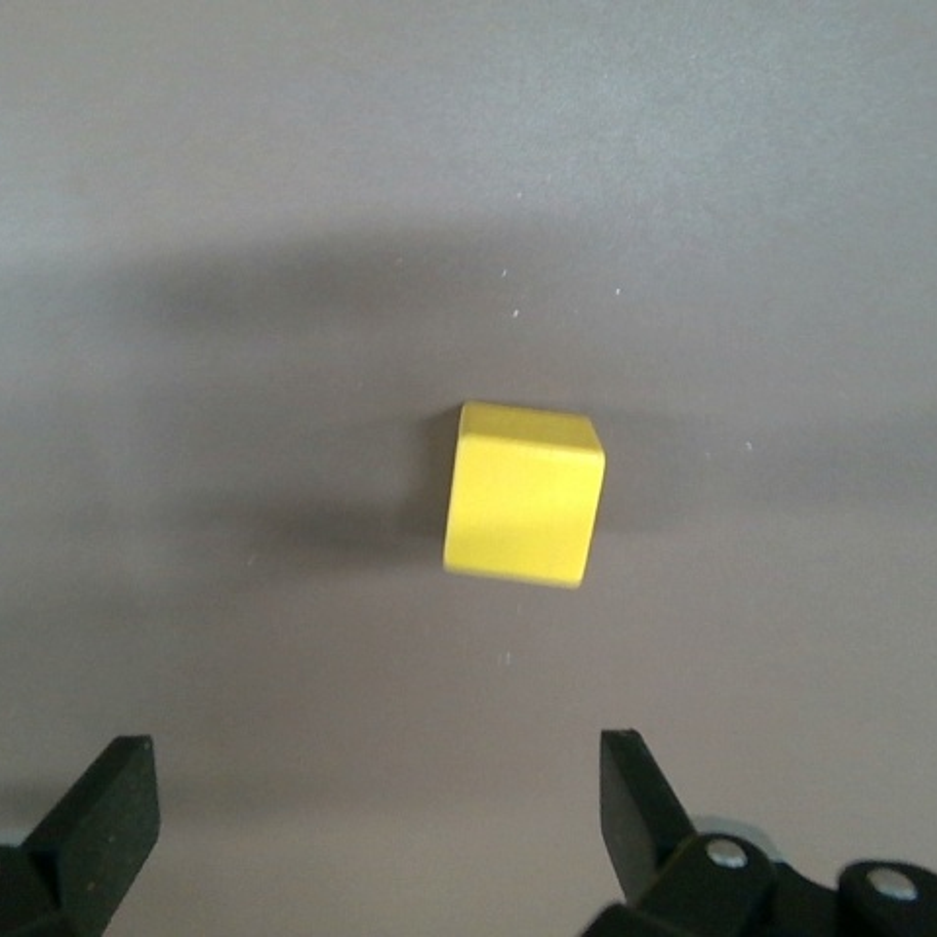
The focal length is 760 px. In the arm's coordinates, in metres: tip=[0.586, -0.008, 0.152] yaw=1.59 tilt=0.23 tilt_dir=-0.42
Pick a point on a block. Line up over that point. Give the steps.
Block: at (524, 492)
Where the gripper would land: (436, 493)
Gap right in the picture ≈ 0.034 m
Gap up in the picture ≈ 0.018 m
Picture right, in the arm's axes = (cos(yaw), sin(yaw)) = (cos(1.59), sin(1.59)) = (-0.019, 1.000)
Picture up, in the arm's axes = (-sin(yaw), cos(yaw)) = (-1.000, -0.019)
Move = gap right × picture right + gap up × picture up = 0.034 × (-0.019, 1.000) + 0.018 × (-1.000, -0.019) = (-0.019, 0.034) m
Target = tip + move = (0.586, -0.008) + (-0.019, 0.034) = (0.567, 0.026) m
Length of the move = √((-0.019)² + 0.034²) = 0.039 m
Lined up before the move (within 0.02 m)? 0.039 ≥ 0.02, so no
